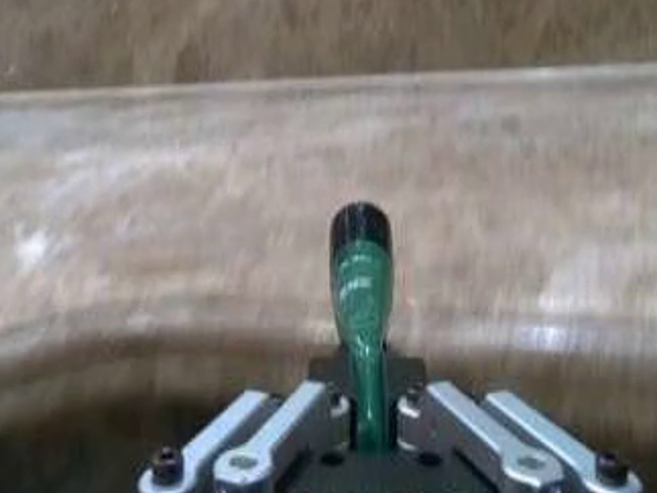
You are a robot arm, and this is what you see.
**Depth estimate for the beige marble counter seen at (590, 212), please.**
approximately 37.2 cm

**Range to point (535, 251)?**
approximately 34.1 cm

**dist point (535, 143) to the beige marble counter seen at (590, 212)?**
approximately 10.6 cm

